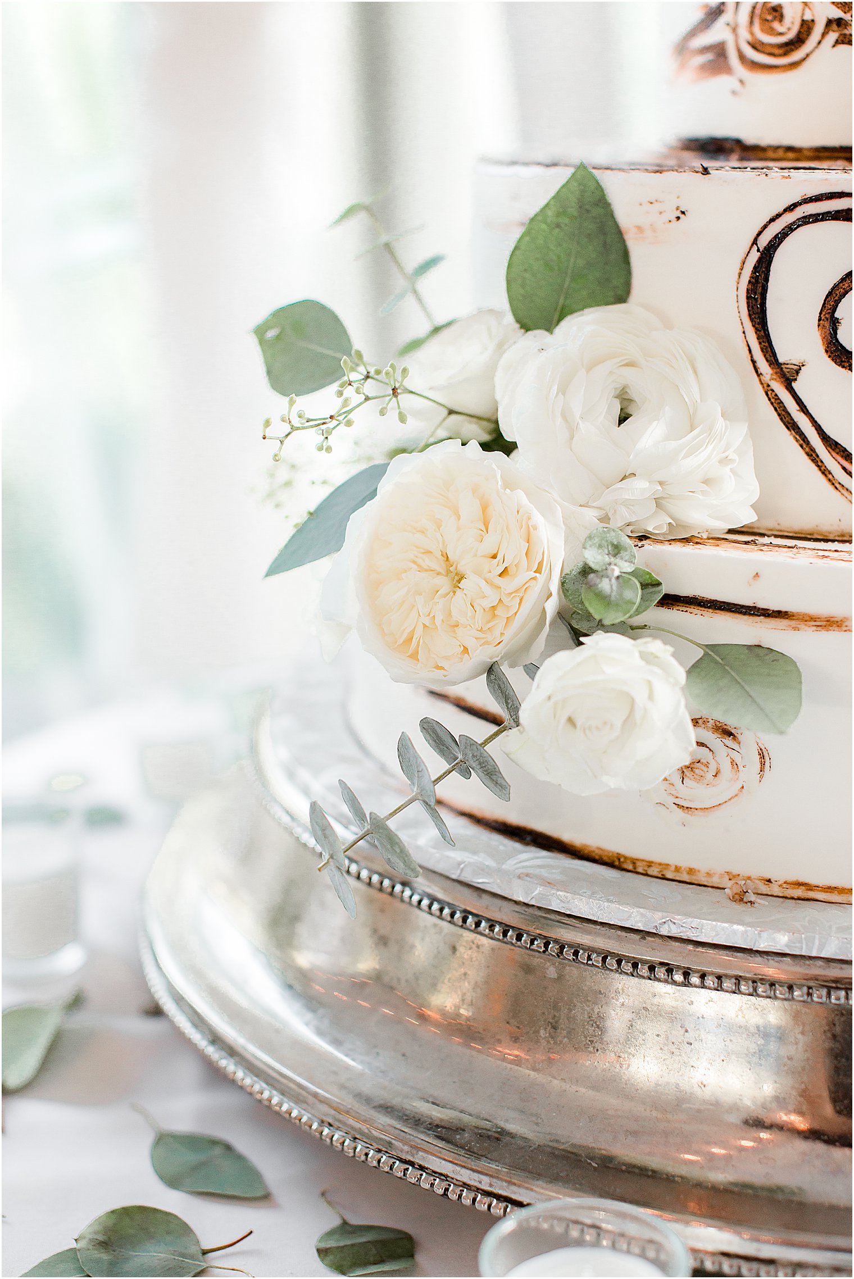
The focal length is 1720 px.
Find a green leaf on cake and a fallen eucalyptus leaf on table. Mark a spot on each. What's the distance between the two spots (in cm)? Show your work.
Green leaf on cake: pixel (568, 256), depth ≈ 46.9 cm
Fallen eucalyptus leaf on table: pixel (202, 1164), depth ≈ 50.7 cm
Gap in the image plane ≈ 28.0 cm
Depth gap = 50.7 − 46.9 = 3.8 cm
Distance = √(gap in the image plane² + depth gap²) = √(28.0² + 3.8²) = 28.3 cm
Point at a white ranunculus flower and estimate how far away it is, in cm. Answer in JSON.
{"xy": [632, 423], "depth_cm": 44.7}
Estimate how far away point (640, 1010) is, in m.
0.450
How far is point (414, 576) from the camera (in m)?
0.431
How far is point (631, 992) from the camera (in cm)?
45.2
